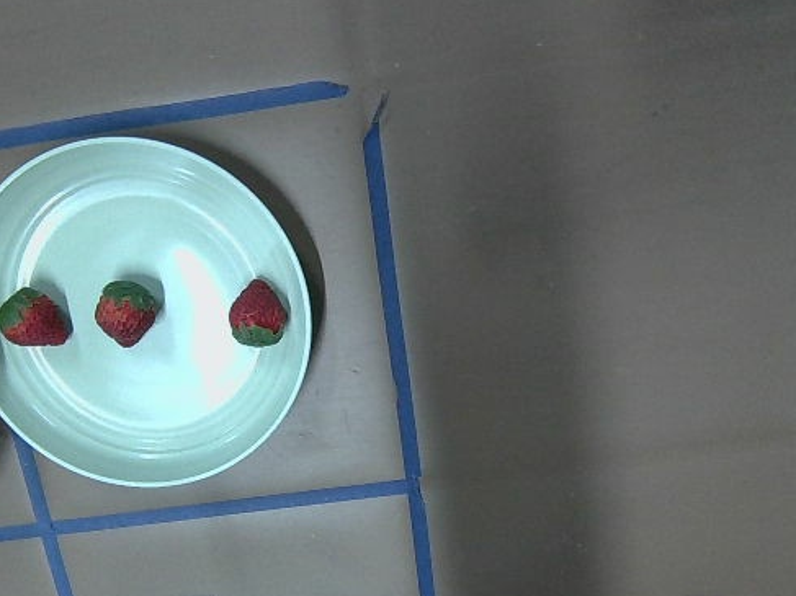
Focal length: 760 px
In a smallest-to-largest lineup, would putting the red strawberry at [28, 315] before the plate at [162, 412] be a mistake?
No.
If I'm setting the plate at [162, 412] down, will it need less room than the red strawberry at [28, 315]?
No.
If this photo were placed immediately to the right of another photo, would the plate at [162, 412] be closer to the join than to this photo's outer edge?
Yes.
